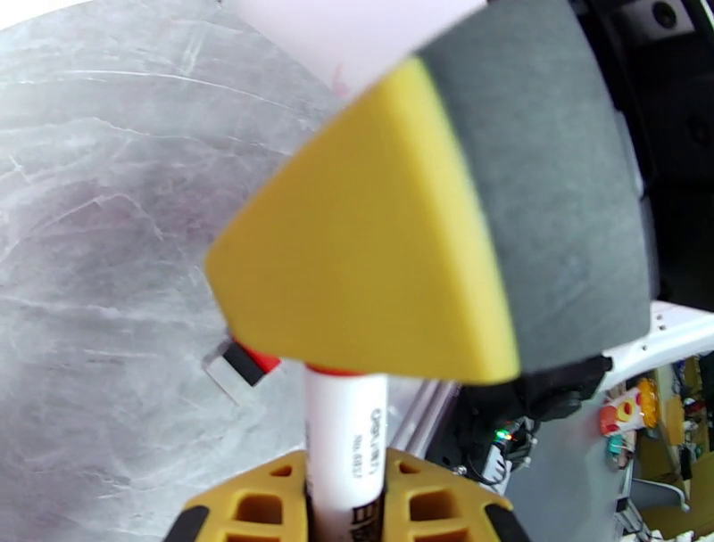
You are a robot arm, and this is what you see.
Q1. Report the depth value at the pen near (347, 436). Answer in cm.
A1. About 5.9 cm.

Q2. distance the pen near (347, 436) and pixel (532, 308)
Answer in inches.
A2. About 1.5 in.

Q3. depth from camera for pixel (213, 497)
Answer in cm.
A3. About 6.4 cm.

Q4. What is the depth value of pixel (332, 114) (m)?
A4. About 0.476 m.

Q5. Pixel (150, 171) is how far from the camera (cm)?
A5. About 28.1 cm.

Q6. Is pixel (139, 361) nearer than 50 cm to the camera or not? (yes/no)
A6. Yes.

